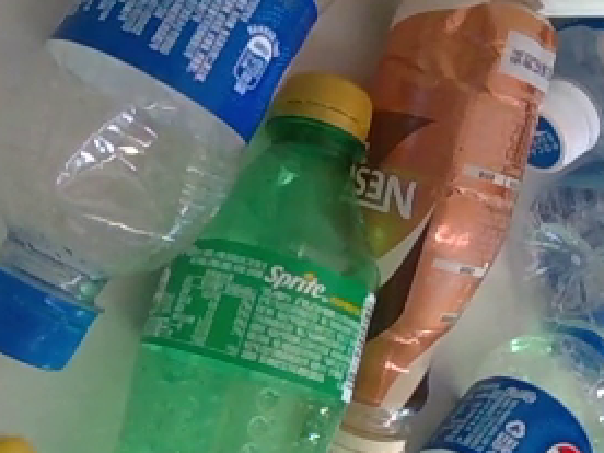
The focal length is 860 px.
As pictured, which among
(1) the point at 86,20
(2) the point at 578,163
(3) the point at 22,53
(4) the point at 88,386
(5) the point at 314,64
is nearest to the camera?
(1) the point at 86,20

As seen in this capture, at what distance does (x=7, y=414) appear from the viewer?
246mm

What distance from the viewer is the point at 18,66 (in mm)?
236

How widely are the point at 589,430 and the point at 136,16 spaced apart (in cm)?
22.3

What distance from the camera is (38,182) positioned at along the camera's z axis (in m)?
0.203

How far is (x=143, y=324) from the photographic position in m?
0.265

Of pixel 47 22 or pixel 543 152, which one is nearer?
pixel 47 22

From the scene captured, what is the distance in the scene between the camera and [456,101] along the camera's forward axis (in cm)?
26.1

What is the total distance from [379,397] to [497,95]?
0.342 ft

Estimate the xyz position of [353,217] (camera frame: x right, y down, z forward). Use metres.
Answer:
(0.016, -0.003, 0.254)

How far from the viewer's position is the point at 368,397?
0.283m

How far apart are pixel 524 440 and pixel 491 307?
0.222 ft

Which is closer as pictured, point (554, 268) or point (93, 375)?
point (93, 375)

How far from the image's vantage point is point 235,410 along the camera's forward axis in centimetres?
22.3

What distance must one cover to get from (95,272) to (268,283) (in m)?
0.043

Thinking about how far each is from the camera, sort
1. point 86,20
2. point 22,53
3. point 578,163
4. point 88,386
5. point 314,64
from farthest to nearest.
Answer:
1. point 578,163
2. point 314,64
3. point 88,386
4. point 22,53
5. point 86,20

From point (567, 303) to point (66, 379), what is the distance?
0.658 ft

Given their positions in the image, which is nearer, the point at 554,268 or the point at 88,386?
the point at 88,386

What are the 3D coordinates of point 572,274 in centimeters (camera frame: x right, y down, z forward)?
(11.0, 2.0, 34.3)

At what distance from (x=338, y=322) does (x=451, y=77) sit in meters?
0.085

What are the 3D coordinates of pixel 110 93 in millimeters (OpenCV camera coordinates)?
(-44, -31, 201)

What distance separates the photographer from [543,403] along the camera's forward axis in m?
0.312

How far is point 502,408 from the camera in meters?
0.312
